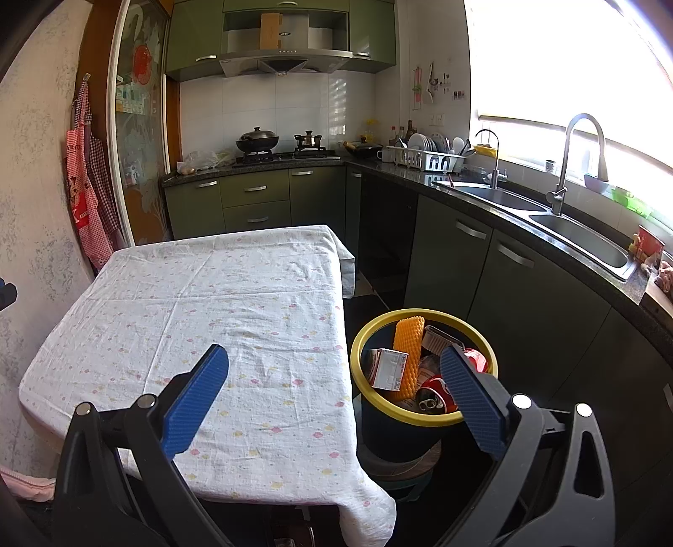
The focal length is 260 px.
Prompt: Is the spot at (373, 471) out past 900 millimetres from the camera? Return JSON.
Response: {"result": false}

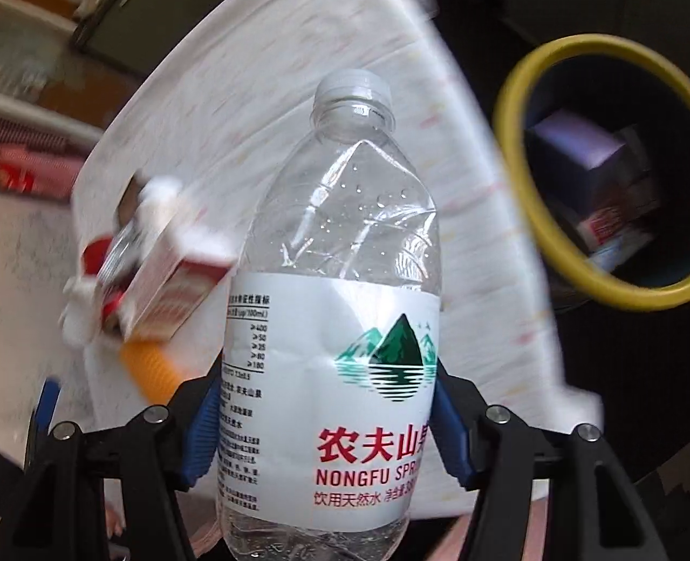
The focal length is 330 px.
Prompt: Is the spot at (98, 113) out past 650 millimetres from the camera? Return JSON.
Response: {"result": true}

